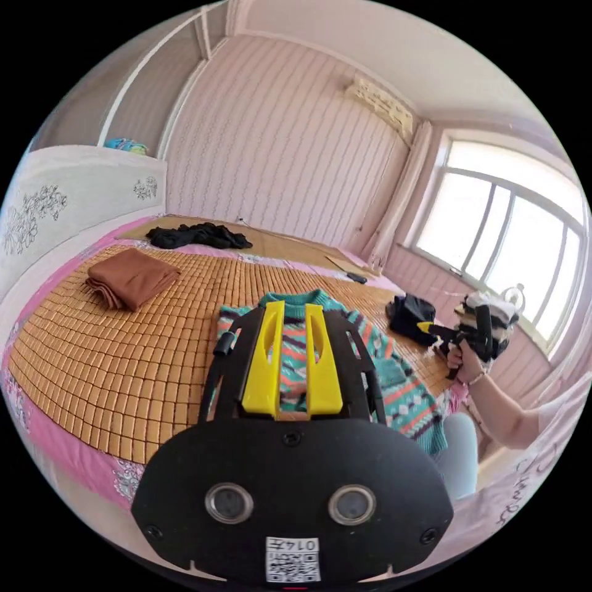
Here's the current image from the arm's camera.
Is the distance from the camera to the surface at (378, 291) smaller than the distance from the camera to the surface at (379, 224)? (Y/N)
Answer: Y.
Check whether the surface at (387, 244) lies at a greater depth than the surface at (319, 263). (Y/N)
Answer: Y.
Give the depth of the surface at (390, 251) relative to the camera. Tell me briefly.
Answer: Somewhere near 2.13 metres.
Say how far the surface at (387, 244) is from the surface at (439, 224). Tell me briefly.
Answer: Around 0.78 metres, point to point.
How far does the surface at (439, 224) lie from the point of view of this shot? Tell me briefly.
Answer: 1.64 metres or so.
